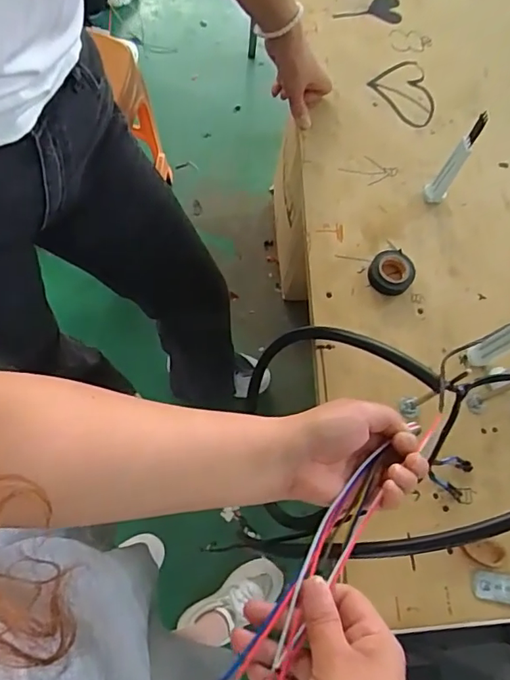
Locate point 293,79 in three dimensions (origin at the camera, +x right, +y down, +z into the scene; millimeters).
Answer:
(48, -323, 636)

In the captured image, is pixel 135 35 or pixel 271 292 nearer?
pixel 271 292

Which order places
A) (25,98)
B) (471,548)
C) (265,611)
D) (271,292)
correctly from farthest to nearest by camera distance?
(271,292), (471,548), (25,98), (265,611)

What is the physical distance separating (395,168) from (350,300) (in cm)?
20.7

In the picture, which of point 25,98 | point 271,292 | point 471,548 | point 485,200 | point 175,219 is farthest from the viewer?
point 271,292

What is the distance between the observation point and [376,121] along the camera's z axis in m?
0.714

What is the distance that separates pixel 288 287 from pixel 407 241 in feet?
2.151

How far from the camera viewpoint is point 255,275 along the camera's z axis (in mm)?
1403

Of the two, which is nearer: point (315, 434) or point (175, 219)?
point (315, 434)

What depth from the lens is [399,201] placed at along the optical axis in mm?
664

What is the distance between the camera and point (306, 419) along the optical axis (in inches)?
14.01

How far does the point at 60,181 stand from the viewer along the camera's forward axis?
50.8 centimetres

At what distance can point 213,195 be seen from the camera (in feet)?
4.844

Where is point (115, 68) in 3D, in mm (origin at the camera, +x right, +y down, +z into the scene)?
(-300, -584, 1102)

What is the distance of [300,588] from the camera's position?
323mm

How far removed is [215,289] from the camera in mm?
859

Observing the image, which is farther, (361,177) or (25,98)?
(361,177)

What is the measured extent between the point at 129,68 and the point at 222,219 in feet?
1.508

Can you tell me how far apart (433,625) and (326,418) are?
0.285 m

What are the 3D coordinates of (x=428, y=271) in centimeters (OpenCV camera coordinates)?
(21.6, -8.4, 63.6)

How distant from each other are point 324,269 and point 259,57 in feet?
4.272

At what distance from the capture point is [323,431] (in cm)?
34.8

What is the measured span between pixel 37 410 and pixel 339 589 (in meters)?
0.214
